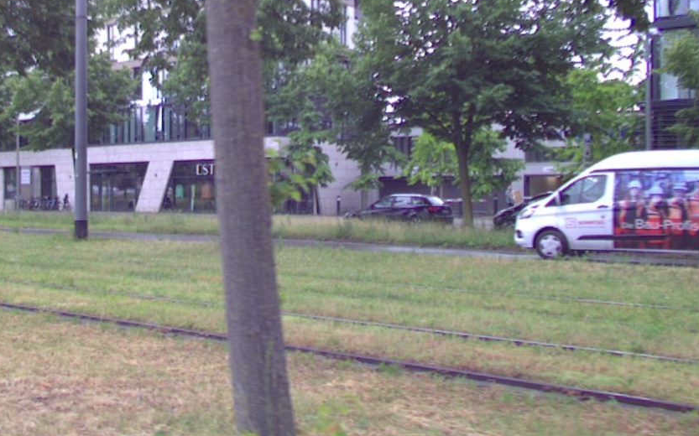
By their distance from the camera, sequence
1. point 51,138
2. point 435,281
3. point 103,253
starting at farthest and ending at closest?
point 51,138 → point 103,253 → point 435,281

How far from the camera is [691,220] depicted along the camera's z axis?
57.8 feet

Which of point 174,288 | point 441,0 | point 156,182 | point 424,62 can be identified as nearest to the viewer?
point 174,288

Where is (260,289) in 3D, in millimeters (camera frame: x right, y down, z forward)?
(-1181, 909, 10952)

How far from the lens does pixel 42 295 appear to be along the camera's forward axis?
10.1 meters

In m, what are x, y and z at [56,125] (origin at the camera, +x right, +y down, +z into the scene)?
(-12.70, -3.89, 34.92)

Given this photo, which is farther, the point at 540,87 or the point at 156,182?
the point at 156,182

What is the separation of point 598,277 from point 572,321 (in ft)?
15.3

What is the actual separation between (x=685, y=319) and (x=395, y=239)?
16.2 metres

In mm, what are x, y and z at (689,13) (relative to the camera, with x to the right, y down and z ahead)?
(8697, -5192, 23074)

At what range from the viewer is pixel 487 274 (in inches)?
536

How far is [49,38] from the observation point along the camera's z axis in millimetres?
22996

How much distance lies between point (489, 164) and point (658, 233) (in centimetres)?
3055

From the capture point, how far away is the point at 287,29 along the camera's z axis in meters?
16.8

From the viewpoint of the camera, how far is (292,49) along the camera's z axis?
17.0m

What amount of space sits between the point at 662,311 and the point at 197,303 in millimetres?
4930

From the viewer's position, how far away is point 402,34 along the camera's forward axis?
2938 centimetres

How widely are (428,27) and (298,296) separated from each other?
1681 centimetres

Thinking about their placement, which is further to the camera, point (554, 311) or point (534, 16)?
point (534, 16)

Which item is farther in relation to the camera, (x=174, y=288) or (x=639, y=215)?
(x=639, y=215)

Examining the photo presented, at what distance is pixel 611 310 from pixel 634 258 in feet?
17.4

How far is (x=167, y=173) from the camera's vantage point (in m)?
53.5

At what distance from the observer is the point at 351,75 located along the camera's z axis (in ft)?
88.2
